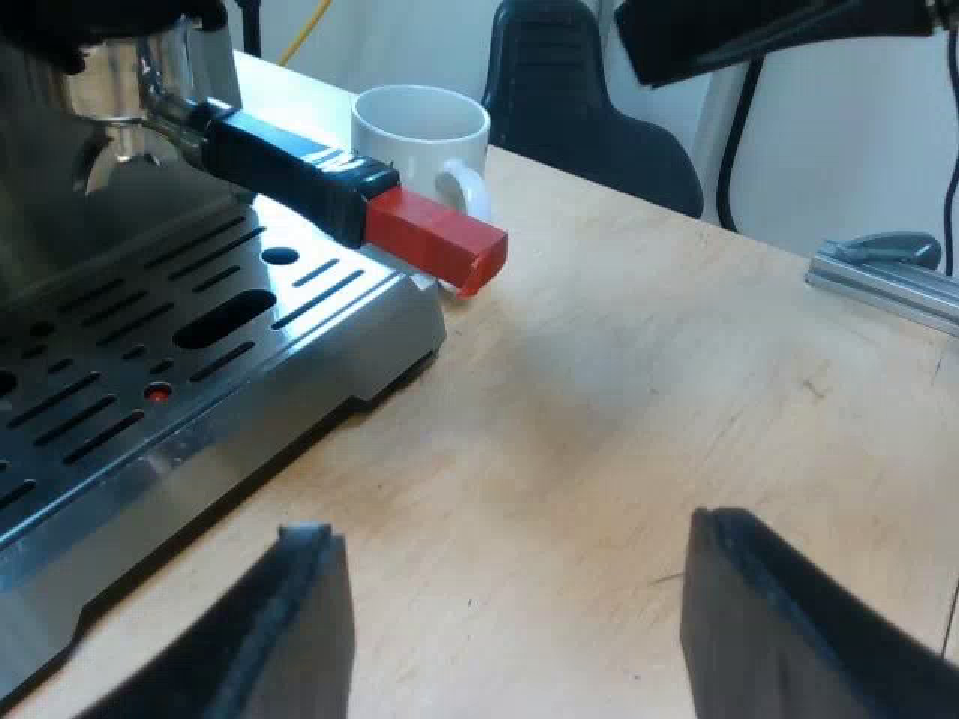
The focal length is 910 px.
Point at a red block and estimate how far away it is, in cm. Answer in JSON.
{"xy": [438, 240], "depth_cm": 29.2}
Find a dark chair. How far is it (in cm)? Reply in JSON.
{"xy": [577, 90], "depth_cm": 115.3}
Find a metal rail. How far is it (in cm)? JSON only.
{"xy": [884, 285], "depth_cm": 59.4}
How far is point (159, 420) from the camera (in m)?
0.357
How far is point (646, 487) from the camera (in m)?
0.442
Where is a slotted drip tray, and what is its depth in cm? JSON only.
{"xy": [165, 360], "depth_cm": 38.6}
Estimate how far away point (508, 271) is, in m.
0.583
